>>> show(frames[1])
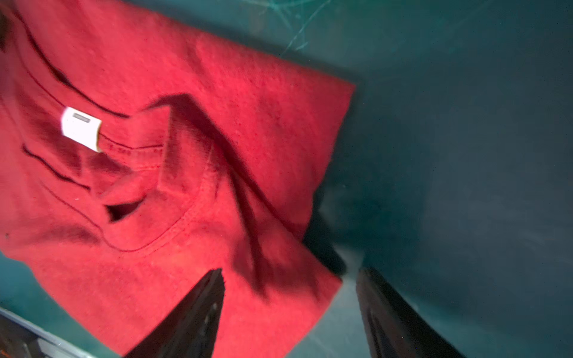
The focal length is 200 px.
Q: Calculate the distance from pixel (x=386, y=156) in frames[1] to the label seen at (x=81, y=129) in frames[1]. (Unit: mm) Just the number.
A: 173
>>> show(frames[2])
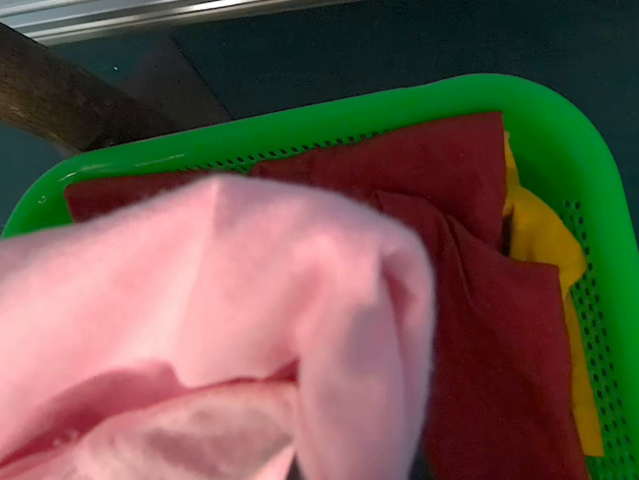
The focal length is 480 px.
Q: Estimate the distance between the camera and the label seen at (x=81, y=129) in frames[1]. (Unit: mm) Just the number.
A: 123
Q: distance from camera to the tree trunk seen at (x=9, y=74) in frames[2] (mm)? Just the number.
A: 264
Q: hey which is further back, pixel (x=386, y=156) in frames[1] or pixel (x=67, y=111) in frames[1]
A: pixel (x=67, y=111) in frames[1]
